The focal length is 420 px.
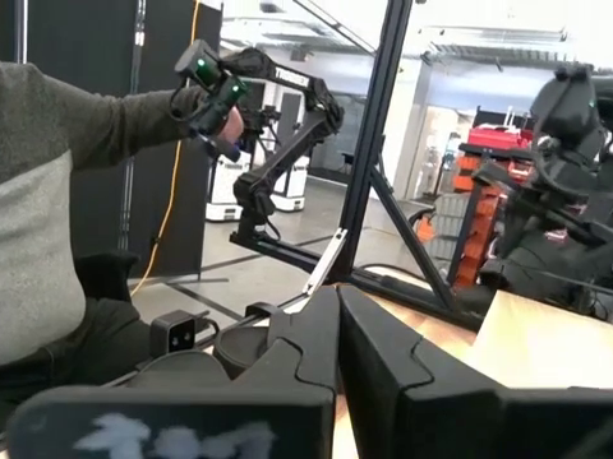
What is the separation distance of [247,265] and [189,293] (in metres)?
0.650

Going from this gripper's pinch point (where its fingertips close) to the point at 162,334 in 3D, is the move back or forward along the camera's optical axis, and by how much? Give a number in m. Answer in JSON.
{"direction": "forward", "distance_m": 0.317}

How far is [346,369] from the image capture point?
0.088 metres

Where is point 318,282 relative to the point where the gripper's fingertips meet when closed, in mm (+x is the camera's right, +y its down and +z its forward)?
(13, 74, 611)

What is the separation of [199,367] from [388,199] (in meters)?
0.471

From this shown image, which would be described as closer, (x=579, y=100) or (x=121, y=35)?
(x=579, y=100)

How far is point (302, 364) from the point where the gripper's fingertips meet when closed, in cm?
4.7

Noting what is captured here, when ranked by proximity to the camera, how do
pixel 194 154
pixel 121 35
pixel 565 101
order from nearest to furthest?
pixel 565 101 < pixel 121 35 < pixel 194 154

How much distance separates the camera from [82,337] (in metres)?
0.784

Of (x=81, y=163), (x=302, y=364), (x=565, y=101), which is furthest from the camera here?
(x=81, y=163)

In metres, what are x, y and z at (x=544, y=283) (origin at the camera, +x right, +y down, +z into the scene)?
(0.365, 0.083, 0.639)

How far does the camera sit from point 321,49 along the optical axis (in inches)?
179.44

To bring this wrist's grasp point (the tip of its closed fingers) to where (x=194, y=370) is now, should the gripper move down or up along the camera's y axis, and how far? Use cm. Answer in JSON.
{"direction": "down", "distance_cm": 11.0}

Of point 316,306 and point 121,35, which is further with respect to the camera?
point 121,35

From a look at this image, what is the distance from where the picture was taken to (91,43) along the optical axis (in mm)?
1732

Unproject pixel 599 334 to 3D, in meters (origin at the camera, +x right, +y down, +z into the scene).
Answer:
(0.270, 0.097, 0.384)

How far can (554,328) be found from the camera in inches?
14.98

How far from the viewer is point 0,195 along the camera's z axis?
1.755 ft

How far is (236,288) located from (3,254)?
6.276 feet

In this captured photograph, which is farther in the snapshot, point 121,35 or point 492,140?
point 492,140

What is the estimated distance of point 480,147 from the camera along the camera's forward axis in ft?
7.643

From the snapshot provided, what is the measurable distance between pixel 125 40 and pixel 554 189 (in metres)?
1.910

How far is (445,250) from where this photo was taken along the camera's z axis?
253.3 centimetres

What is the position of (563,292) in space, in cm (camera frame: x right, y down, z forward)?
(39.2, 9.6, 63.5)

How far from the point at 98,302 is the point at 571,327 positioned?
884 millimetres

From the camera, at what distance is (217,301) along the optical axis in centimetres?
224.6

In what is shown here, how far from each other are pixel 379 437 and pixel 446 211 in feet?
8.656
